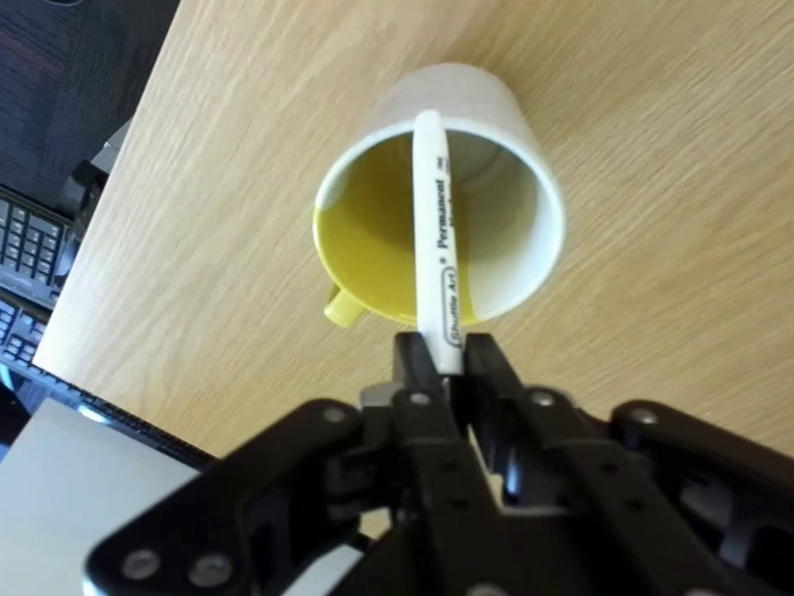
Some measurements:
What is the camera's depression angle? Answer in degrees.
approx. 49 deg

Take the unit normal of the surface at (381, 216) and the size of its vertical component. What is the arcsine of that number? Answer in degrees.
approx. 9 deg

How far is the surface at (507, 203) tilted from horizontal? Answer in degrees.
approx. 83 deg

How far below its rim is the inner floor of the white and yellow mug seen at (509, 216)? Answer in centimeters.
approx. 11.2 cm

